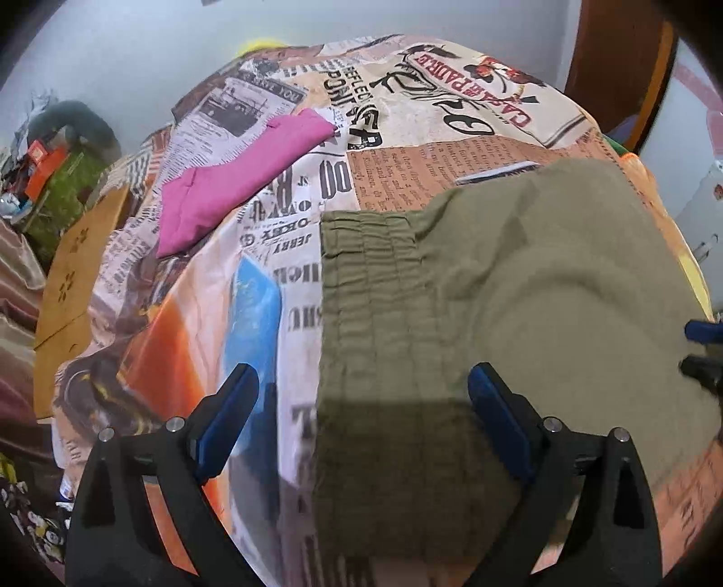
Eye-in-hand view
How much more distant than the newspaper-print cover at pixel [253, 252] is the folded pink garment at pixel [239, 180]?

about 60 mm

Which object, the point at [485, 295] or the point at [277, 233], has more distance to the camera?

the point at [277, 233]

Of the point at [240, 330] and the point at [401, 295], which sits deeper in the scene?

the point at [240, 330]

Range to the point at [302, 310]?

about 164 mm

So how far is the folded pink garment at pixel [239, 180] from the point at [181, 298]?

about 152 mm

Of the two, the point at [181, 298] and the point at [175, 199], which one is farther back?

the point at [175, 199]

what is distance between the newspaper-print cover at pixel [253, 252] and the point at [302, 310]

about 85 mm

